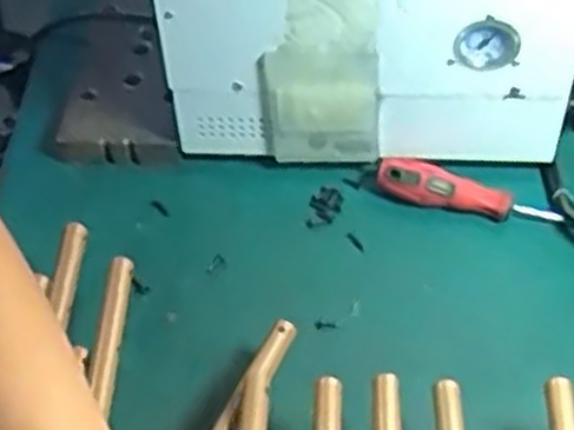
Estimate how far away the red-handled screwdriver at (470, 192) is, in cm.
72.1
